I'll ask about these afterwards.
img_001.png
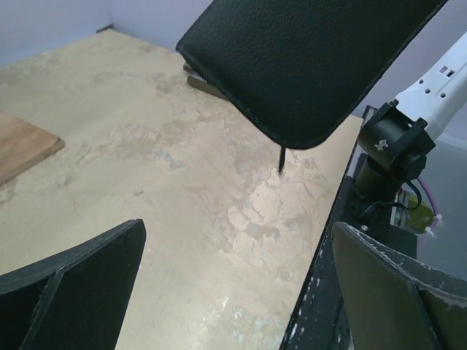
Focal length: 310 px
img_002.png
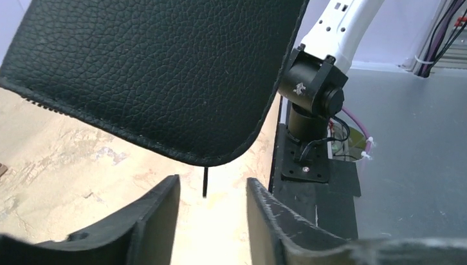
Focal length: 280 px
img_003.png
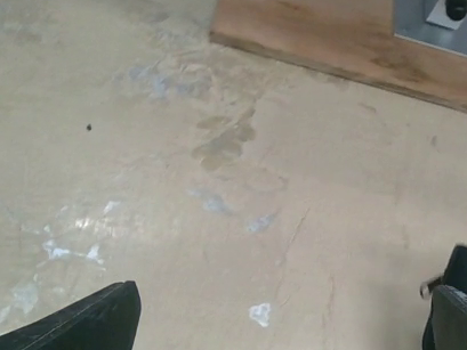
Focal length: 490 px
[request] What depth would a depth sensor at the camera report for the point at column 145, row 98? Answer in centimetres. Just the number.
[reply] 42.3
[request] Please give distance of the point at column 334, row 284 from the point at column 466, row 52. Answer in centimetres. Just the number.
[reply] 29.2
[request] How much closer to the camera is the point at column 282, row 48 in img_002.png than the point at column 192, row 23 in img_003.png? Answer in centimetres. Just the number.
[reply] 36.5
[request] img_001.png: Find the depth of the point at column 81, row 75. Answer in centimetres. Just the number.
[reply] 67.2
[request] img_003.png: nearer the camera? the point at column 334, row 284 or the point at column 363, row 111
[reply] point at column 334, row 284
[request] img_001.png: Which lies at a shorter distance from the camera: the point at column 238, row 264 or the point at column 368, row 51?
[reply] point at column 368, row 51
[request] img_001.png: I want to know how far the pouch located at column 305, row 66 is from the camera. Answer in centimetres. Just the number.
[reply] 14.7
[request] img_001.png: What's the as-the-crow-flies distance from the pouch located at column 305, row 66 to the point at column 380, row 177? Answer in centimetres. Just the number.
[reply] 33.8
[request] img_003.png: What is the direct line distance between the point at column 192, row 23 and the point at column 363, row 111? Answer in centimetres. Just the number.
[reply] 17.6
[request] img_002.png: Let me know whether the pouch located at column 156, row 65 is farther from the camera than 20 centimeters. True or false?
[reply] false
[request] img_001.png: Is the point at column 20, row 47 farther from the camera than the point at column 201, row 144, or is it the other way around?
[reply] point at column 20, row 47
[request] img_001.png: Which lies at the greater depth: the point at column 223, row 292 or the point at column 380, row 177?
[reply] point at column 380, row 177
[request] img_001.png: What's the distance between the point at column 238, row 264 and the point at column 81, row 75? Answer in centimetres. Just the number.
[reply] 53.3
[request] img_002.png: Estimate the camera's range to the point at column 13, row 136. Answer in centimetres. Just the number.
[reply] 48.8
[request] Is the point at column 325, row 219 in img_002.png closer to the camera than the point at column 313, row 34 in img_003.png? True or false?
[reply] true
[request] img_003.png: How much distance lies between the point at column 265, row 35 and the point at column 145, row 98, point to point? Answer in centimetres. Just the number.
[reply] 12.5
